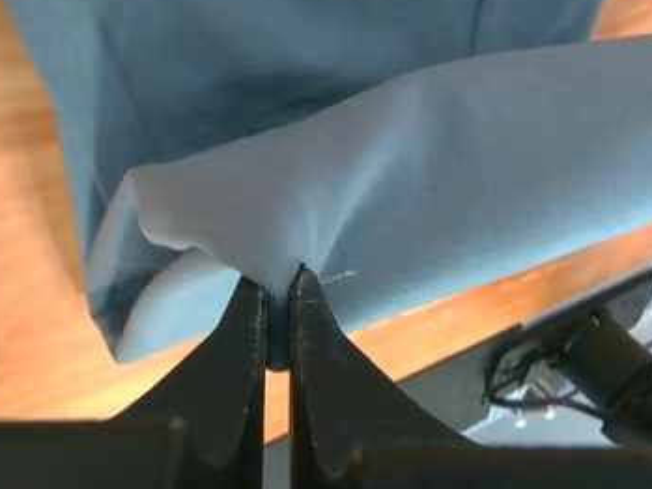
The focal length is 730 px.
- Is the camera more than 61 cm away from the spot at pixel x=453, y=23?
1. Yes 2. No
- 2.
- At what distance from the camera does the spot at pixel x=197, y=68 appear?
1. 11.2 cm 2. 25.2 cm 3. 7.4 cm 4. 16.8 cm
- 2.
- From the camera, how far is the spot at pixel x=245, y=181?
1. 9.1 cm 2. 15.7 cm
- 2.
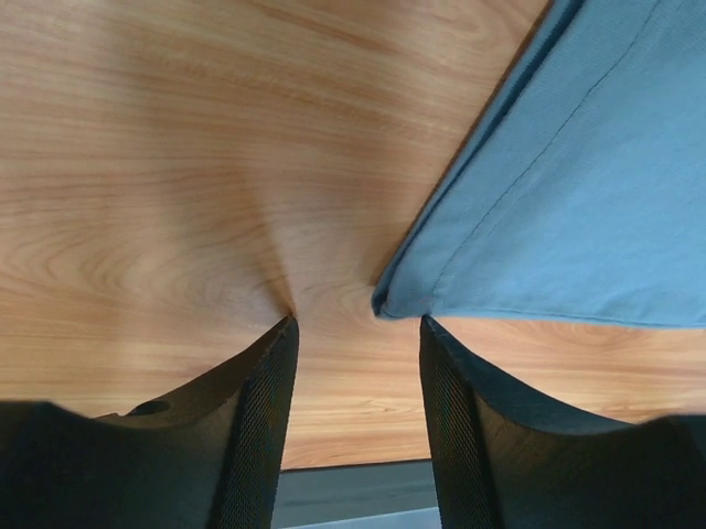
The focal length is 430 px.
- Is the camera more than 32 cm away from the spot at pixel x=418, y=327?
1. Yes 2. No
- 2.
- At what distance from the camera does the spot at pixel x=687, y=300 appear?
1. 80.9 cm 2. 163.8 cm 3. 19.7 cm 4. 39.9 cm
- 3.
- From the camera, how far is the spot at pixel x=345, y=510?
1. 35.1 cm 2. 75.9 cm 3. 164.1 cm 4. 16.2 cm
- 1.
